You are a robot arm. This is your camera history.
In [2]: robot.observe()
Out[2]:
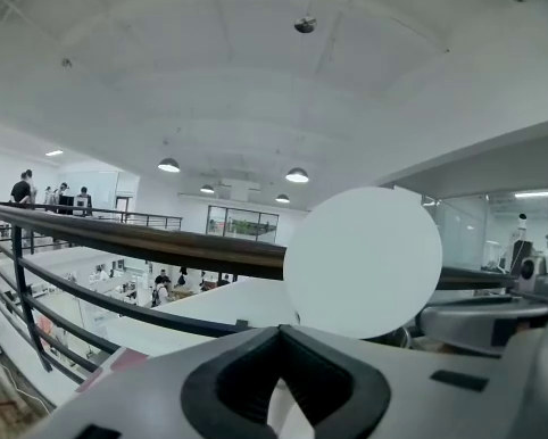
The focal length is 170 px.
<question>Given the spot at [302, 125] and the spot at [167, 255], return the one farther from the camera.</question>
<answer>The spot at [302, 125] lies farther out.</answer>
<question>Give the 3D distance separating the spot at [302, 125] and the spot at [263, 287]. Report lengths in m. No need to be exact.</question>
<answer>Close to 3.3 metres.</answer>
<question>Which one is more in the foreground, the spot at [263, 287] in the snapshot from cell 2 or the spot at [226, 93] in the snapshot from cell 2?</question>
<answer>It looks like the spot at [263, 287] in the snapshot from cell 2 is nearer.</answer>
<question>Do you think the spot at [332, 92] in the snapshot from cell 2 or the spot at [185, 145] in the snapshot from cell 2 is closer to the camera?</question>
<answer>The spot at [332, 92] in the snapshot from cell 2 is closer.</answer>
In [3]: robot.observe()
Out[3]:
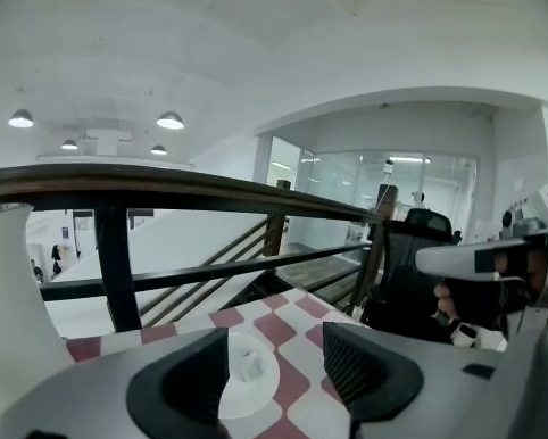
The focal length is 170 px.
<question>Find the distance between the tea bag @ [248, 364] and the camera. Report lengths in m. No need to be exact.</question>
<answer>Looks like 0.2 metres.</answer>
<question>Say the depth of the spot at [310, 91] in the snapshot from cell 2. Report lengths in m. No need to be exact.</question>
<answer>I'd say 2.7 metres.</answer>
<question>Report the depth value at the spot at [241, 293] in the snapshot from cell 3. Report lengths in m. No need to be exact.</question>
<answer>Its depth is about 2.1 metres.</answer>
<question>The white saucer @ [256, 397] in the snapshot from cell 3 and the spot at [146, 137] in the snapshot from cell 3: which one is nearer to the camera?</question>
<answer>The white saucer @ [256, 397] in the snapshot from cell 3 is the nearer one.</answer>
